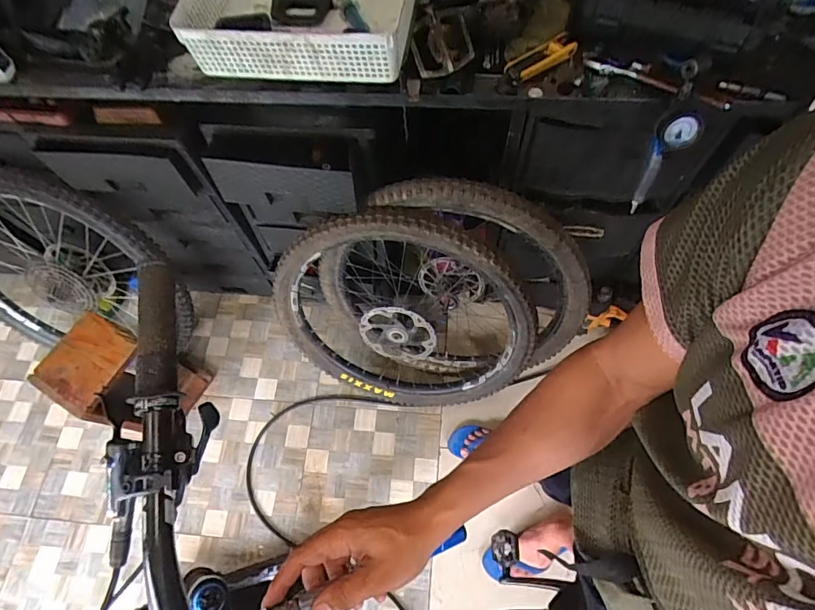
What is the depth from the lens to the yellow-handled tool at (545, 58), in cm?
78.0
